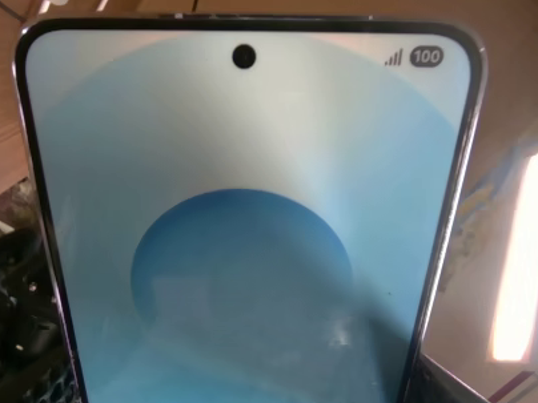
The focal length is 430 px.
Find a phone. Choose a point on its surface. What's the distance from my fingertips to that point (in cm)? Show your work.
Where the fingertips would meet: pixel (237, 369), depth ≈ 9.5 cm
Phone: pixel (248, 140), depth ≈ 7.1 cm
Ahead = object depth − fingertip depth = 7.1 − 9.5 = -2.4 cm
Right of the fingertips ≈ 0.2 cm
Down from the fingertips ≈ -4.6 cm
Straight-line distance = √(ahead² + right² + down²) = √((-2.4)² + 0.2² + (-4.6)²) = 5.2 cm
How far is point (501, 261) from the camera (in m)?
2.351
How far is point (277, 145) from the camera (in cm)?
7.1
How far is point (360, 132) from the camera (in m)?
0.069
